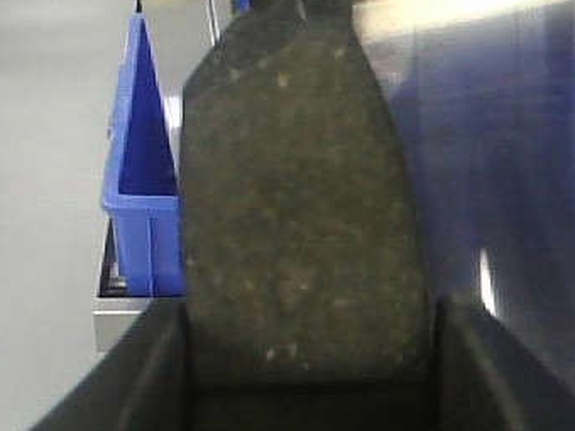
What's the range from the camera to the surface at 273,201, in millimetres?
112 mm
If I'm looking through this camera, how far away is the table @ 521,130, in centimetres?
44 cm
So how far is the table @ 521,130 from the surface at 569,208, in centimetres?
6 cm
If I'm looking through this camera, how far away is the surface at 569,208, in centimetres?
40 cm
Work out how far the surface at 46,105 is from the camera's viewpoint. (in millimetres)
1698 mm
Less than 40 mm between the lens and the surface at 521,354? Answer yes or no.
no
